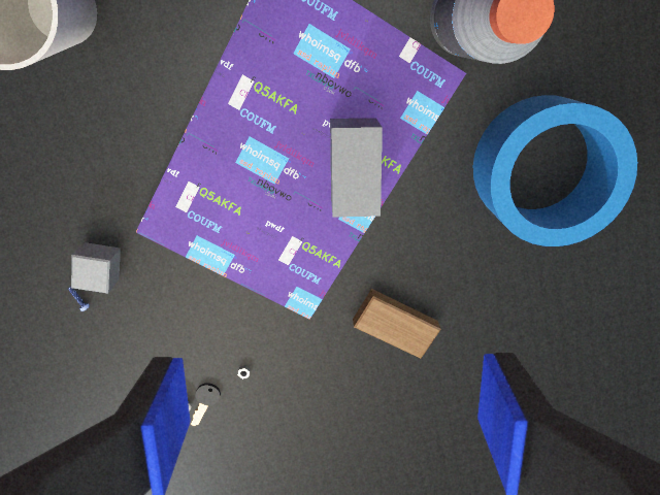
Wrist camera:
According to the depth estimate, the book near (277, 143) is 42 centimeters from the camera.
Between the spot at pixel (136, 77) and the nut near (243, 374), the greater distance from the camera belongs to the nut near (243, 374).
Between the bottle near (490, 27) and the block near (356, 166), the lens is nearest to the bottle.
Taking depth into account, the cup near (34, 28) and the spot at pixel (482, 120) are 33 centimeters apart.
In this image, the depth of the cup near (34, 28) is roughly 39 centimeters.
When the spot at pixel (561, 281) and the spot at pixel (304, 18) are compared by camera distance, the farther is the spot at pixel (561, 281).
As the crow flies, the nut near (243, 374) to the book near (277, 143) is 21 centimeters.
